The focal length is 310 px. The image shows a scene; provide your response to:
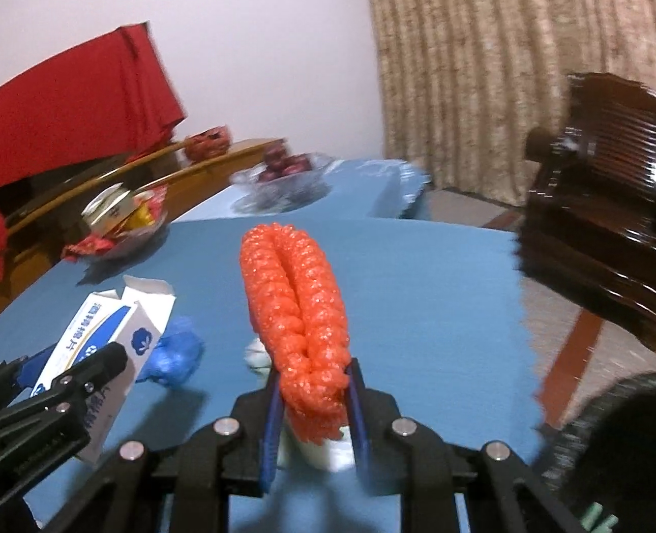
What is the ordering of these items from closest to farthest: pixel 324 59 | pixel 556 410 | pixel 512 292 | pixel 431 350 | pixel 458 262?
pixel 431 350 < pixel 512 292 < pixel 458 262 < pixel 556 410 < pixel 324 59

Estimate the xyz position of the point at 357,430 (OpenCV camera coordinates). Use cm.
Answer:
(0.9, 4.6, 7.9)

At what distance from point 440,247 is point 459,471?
44.0cm

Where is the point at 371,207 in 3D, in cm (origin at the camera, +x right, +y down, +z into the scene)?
(9.7, -13.2, 68.7)

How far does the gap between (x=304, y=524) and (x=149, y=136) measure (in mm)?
1424

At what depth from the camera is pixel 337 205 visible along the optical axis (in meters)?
0.719

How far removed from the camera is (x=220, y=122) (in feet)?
5.306

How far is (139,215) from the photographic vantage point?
2.108ft

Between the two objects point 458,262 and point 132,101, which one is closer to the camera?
point 458,262

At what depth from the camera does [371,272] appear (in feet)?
1.460

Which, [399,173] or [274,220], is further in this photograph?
[399,173]

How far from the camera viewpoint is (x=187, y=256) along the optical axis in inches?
23.32

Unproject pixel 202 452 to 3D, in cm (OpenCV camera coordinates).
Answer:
(-3.1, 4.6, 6.3)

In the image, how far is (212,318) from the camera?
40.7 centimetres

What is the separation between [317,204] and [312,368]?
65.4 centimetres

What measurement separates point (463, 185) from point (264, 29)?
1.747m

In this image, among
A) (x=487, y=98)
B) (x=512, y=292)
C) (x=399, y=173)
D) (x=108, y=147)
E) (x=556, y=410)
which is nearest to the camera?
(x=512, y=292)

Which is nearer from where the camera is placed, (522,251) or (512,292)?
(512,292)

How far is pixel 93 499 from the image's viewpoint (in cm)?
4.0

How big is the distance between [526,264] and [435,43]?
166.8 cm

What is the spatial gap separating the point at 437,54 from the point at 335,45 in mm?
736

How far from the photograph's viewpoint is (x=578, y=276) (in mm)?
928

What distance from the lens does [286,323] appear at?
123 mm
